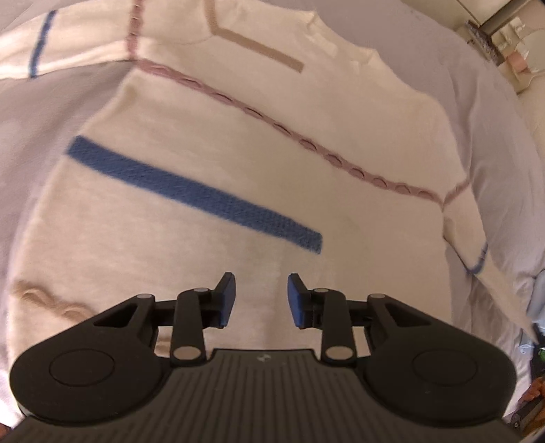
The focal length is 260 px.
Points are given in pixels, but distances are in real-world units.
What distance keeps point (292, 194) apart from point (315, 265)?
2.54 inches

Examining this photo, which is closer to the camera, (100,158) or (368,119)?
(100,158)

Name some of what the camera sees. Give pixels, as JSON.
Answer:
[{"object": "bed", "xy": [496, 139]}]

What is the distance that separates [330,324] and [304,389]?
30mm

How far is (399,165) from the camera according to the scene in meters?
0.31

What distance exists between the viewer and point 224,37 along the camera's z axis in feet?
0.85

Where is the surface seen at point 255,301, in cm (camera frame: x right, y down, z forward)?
(-1.2, 5.9, 18.8)

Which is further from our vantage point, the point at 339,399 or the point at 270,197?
the point at 270,197

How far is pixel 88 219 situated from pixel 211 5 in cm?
32.6

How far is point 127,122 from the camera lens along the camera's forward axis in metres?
0.18

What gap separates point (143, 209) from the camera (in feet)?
0.56

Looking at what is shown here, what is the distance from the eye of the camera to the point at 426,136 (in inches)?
13.74

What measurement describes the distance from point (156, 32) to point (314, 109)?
0.694 ft

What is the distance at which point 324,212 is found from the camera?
0.24 metres

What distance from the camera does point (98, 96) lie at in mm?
185

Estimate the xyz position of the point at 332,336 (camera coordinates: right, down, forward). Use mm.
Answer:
(18, 33, 69)

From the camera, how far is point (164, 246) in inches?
6.78

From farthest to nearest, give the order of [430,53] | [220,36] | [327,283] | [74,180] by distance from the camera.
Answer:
[430,53] → [220,36] → [327,283] → [74,180]
